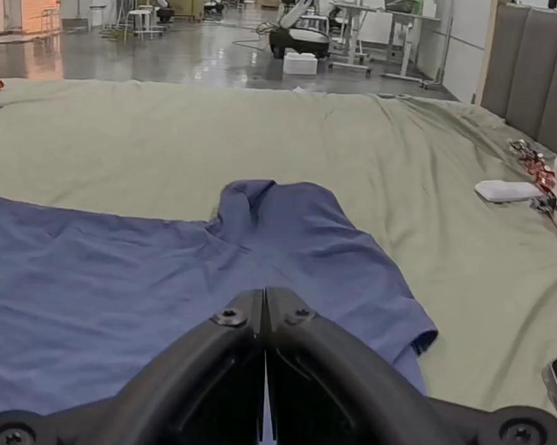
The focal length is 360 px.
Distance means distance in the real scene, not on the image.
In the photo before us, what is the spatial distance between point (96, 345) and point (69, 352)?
26mm

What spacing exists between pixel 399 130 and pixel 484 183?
27.9 cm

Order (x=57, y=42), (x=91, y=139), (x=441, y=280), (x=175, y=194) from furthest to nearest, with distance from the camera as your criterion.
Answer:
(x=57, y=42), (x=91, y=139), (x=175, y=194), (x=441, y=280)

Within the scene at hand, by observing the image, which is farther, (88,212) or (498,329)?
(88,212)

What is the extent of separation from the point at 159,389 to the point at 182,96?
3.011 feet

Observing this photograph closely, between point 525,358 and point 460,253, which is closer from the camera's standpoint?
point 525,358

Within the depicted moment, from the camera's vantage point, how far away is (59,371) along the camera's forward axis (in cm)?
25.3

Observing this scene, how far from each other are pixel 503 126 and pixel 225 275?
0.851m

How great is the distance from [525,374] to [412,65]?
13.904 ft

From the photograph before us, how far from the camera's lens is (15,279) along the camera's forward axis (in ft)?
1.044

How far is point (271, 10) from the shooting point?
588.0 cm

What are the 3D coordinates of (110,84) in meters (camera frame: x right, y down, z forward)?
(-0.507, -0.393, 0.936)

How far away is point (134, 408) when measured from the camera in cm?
6.1

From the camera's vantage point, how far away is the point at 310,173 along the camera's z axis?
577 millimetres

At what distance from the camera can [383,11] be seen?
10.291ft

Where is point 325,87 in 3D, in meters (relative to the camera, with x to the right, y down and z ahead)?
(0.416, -1.154, 2.916)

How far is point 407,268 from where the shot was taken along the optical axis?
40.4 cm

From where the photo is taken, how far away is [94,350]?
0.911 feet

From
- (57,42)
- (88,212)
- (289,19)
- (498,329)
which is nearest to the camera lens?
(498,329)

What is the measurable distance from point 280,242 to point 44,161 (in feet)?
1.416

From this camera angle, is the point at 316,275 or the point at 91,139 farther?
the point at 91,139

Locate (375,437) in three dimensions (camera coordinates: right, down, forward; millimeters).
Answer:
(18, 41, 60)

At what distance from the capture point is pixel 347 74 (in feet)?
11.081
